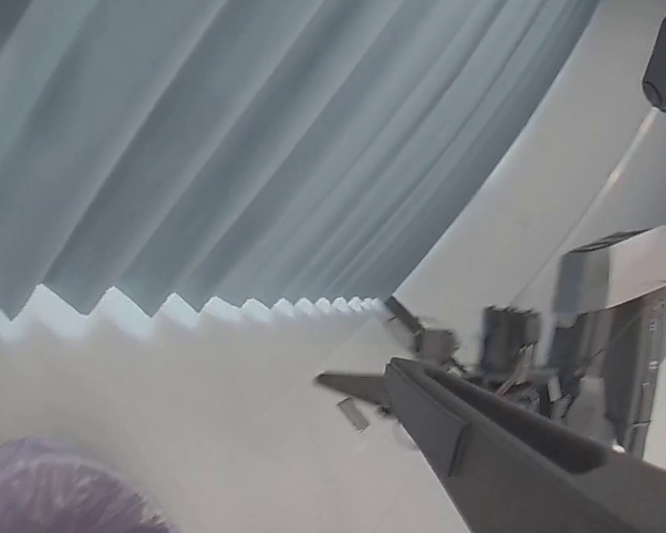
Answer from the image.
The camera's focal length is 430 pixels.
Prompt: Nearer to camera: the surface at (467, 34), or the surface at (517, 230)? Use a full sentence.
Response: Of the surface at (467, 34) and the surface at (517, 230), the shallower in depth is the surface at (467, 34).

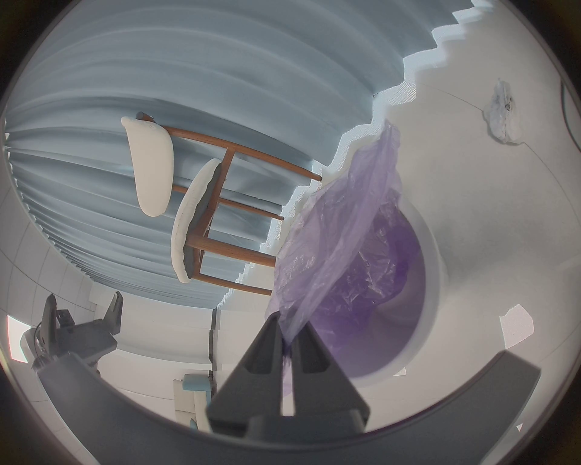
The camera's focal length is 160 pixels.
Prompt: Nearer to camera: the surface at (405, 186), or the surface at (431, 211)? Use a full sentence.
Response: Of the surface at (405, 186) and the surface at (431, 211), the shallower in depth is the surface at (431, 211).

